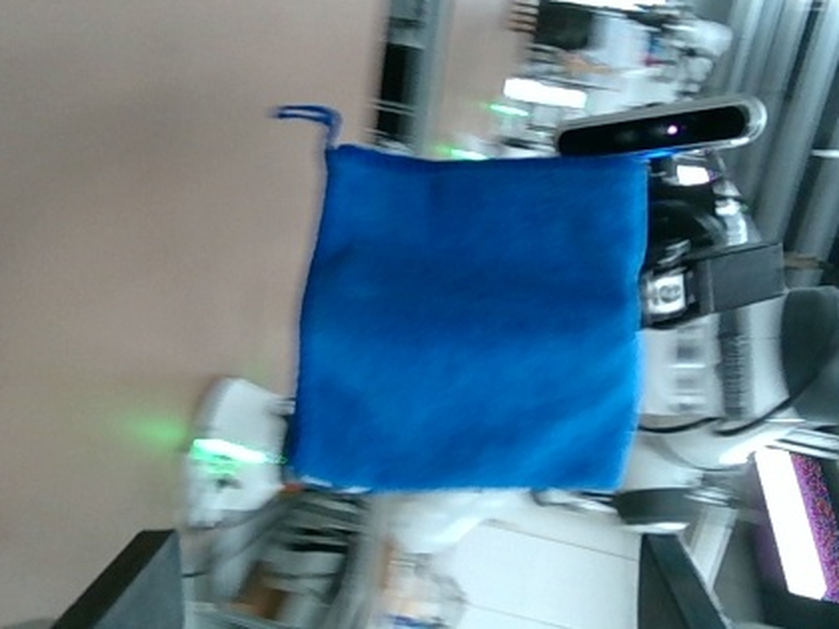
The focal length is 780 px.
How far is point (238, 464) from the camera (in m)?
1.112
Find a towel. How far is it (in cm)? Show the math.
Location: (468, 352)
Edges: (303, 316), (638, 328)
Apparent size = sqrt((638 - 303)^2 + (328 - 316)^2) = 335 px
Real size ≈ 13.4 cm
Distance = focal length * real size / apparent size = 780 * 13.4 / 335 = 31.2 cm
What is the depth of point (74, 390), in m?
0.778
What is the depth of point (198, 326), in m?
1.024
